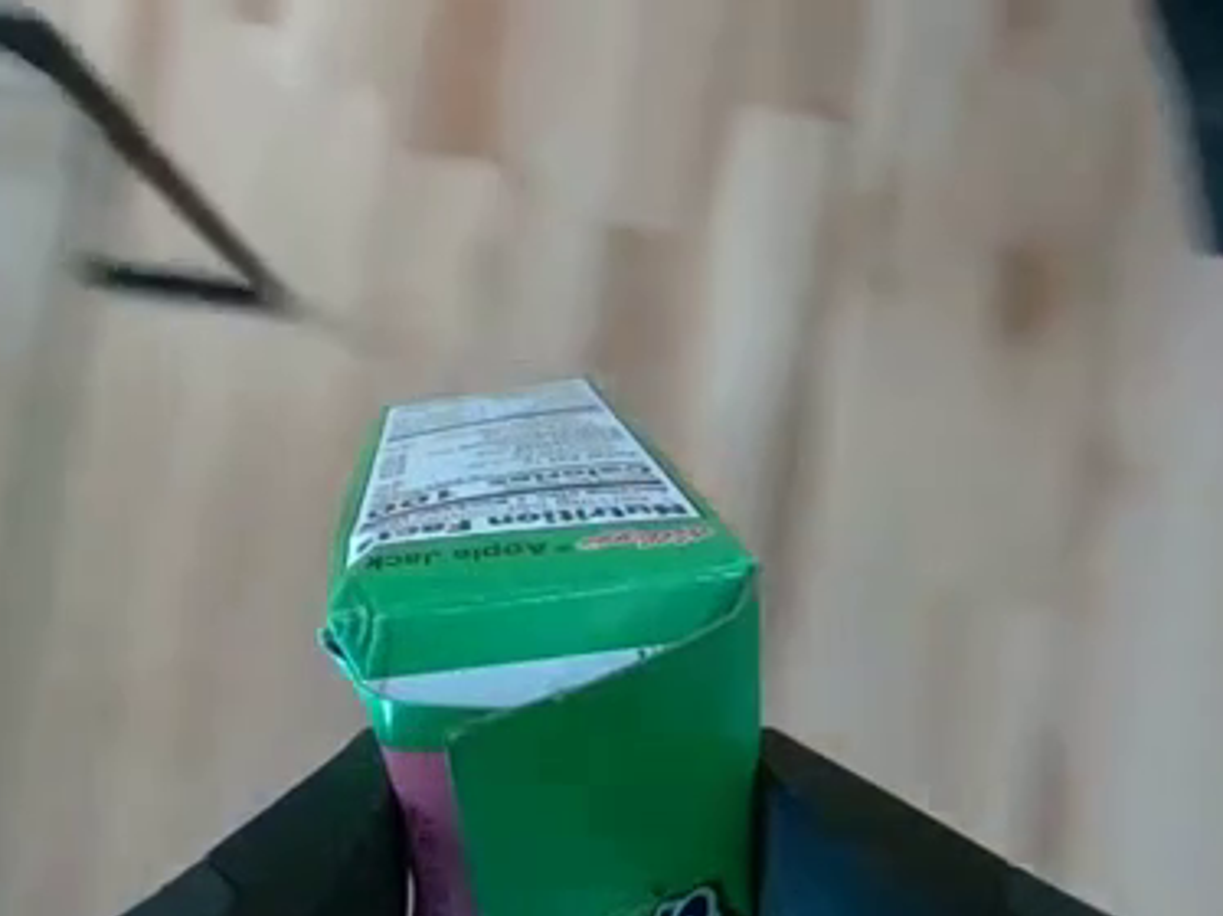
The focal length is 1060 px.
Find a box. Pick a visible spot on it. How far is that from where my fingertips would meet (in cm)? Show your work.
Where the fingertips would meet: pixel (589, 784), depth ≈ 11.0 cm
Box: pixel (544, 587), depth ≈ 8.1 cm
Ahead = object depth − fingertip depth = 8.1 − 11.0 = -2.9 cm
Right of the fingertips ≈ -0.6 cm
Down from the fingertips ≈ -2.0 cm
Total distance = √(ahead² + right² + down²) = √((-2.9)² + (-0.6)² + (-2.0)²) = 3.6 cm
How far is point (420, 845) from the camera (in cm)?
8.6
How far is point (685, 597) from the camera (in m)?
0.080
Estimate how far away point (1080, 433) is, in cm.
36.8
